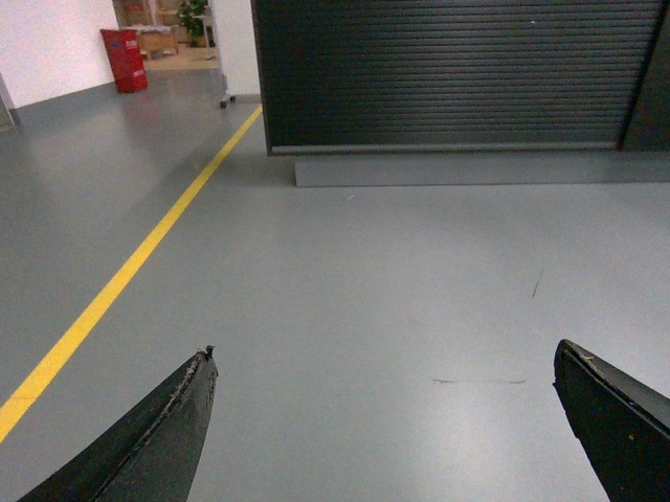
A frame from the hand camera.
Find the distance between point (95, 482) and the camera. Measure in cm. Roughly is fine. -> I'd estimate 6cm.
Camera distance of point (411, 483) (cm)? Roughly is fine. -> I'd say 68cm.
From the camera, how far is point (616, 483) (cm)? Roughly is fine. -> It's 8cm away.
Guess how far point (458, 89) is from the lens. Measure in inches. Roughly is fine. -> It's roughly 60in from the lens.
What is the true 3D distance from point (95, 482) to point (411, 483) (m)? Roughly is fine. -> 0.71m
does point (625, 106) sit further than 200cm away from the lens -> no
